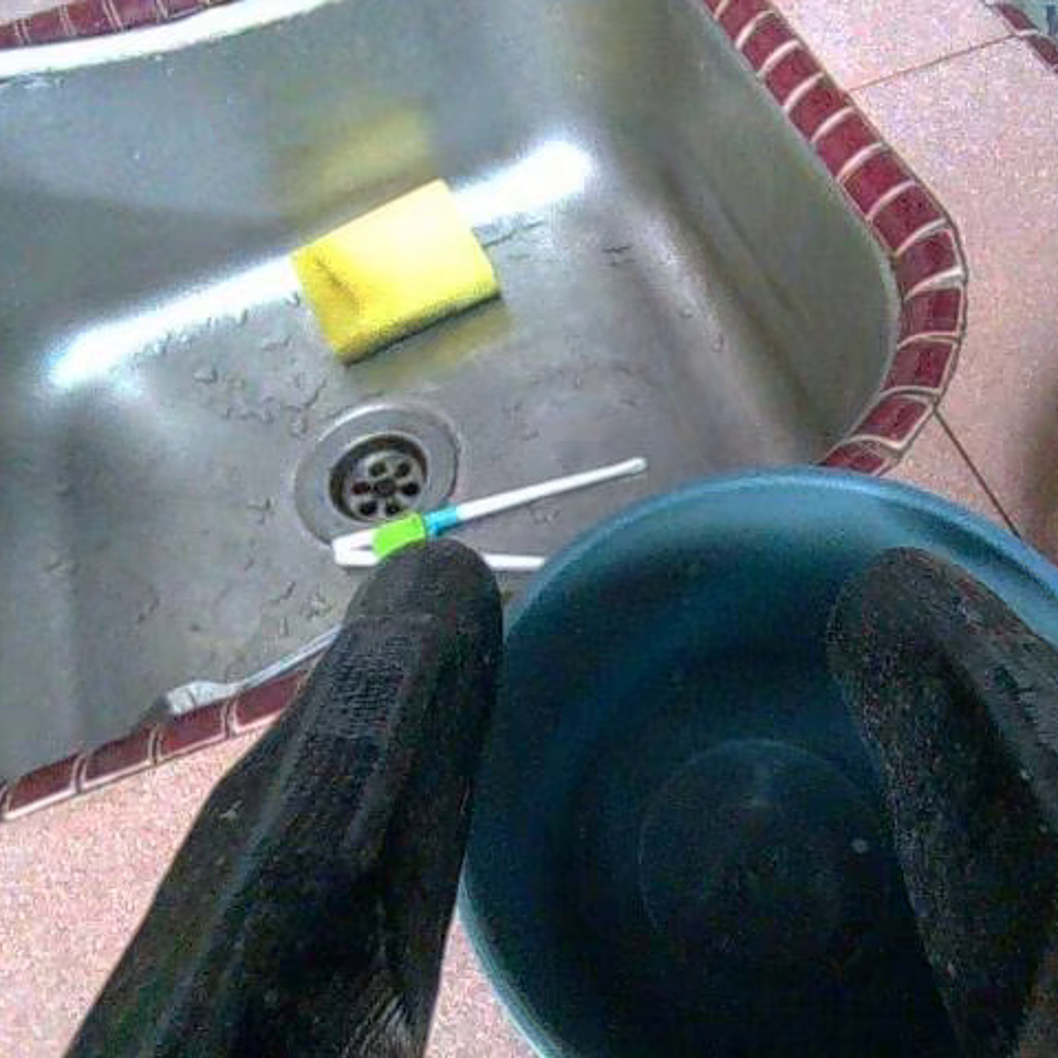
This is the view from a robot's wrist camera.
Edge to edge, how wide is the yellow sponge seen at x=404, y=265? Answer in cm. -> roughly 9.2 centimeters
Where along the depth axis is the yellow sponge seen at x=404, y=265, counting from the camera? Answer in cm. -> It's roughly 46.0 centimeters from the lens.
